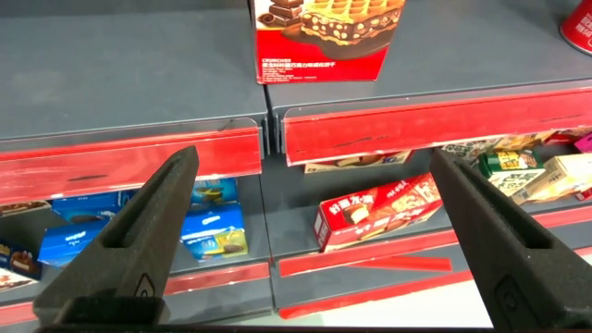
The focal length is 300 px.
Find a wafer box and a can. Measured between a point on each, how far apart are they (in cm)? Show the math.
Wafer box: pixel (324, 38), depth ≈ 21.2 cm
Can: pixel (576, 27), depth ≈ 28.4 cm
Gap in the image plane ≈ 25.2 cm
Depth gap = 28.4 - 21.2 = 7.2 cm
Total distance = √(gap in the image plane² + depth gap²) = √(25.2² + 7.2²) = 26.2 cm
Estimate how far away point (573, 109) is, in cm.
28.1
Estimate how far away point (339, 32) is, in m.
0.209
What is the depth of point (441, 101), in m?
0.252
